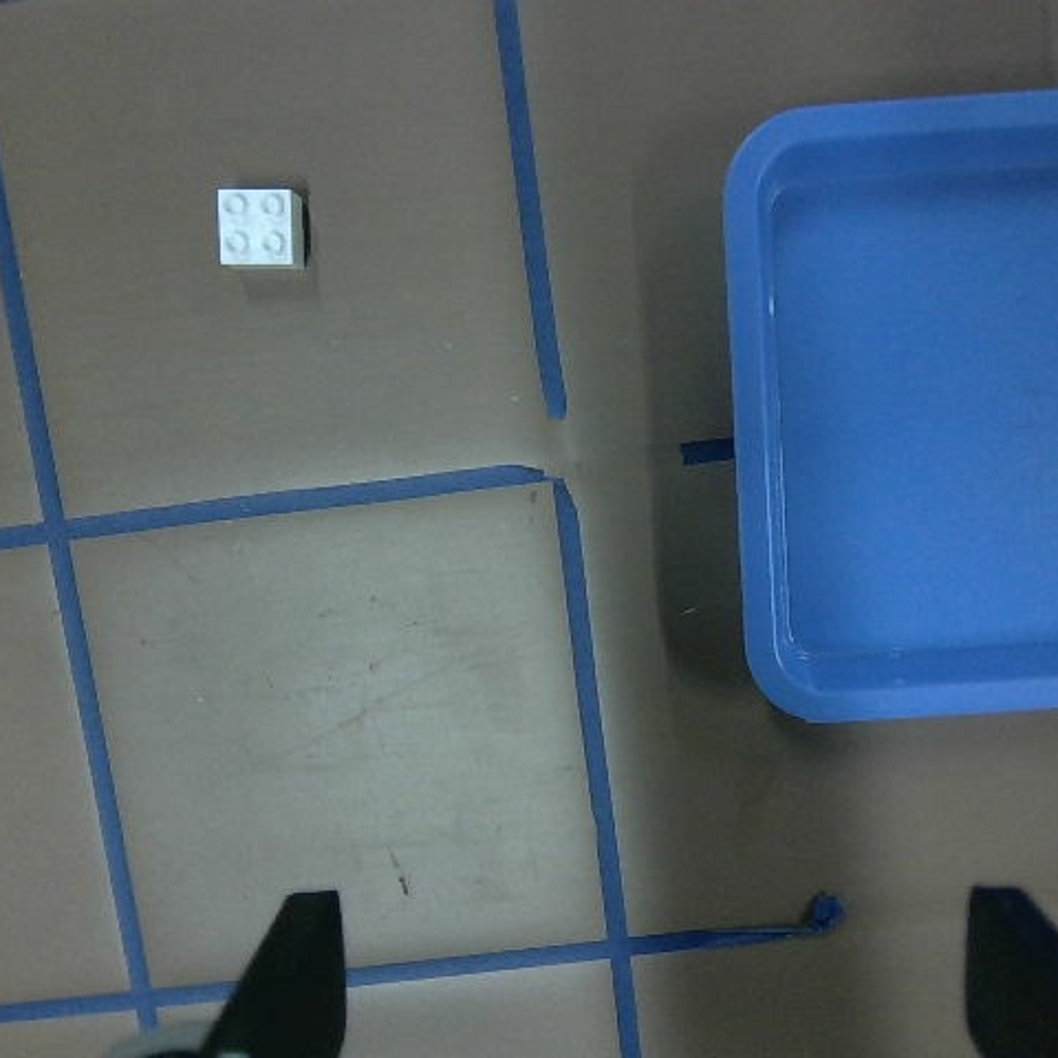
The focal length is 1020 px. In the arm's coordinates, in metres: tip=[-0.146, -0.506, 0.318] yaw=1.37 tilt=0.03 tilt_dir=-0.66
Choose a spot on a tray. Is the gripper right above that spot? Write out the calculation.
Tray: at (1003, 298)
Going straight down, the gripper lands at: (615, 565)
Error right in the picture ≈ 0.177 m
Error up in the picture ≈ 0.124 m
Picture right, in the arm's axes = (cos(yaw), sin(yaw)) = (cos(1.37), sin(1.37)) = (0.199, 0.980)
Picture up, in the arm's axes = (-sin(yaw), cos(yaw)) = (-0.980, 0.199)
Move = error right · picture right + error up · picture up = 0.177 · (0.199, 0.980) + 0.124 · (-0.980, 0.199) = (-0.086, 0.198) m
Goal = tip + move = (-0.146, -0.506) + (-0.086, 0.198) = (-0.232, -0.308) m
Length of the move = √((-0.086)² + 0.198²) = 0.216 m
Lined up (within 0.02 m)? 0.216 ≥ 0.02, so no
